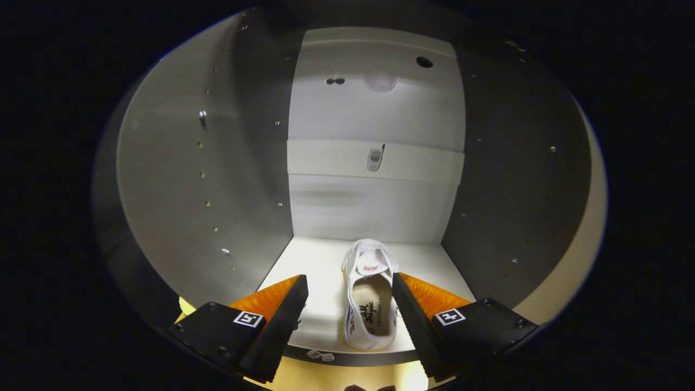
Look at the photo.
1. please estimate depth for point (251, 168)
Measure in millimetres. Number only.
198
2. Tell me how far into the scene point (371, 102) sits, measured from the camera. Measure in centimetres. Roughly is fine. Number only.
26
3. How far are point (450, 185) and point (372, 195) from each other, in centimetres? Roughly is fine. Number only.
16
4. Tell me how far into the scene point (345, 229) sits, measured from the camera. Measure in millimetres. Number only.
362
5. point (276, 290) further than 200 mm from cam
nope
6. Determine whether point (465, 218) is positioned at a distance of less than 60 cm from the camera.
yep
